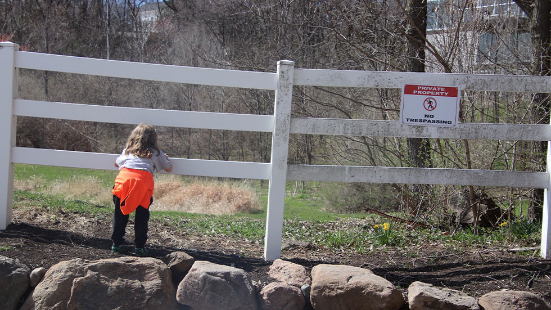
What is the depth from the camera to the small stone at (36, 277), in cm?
330.9
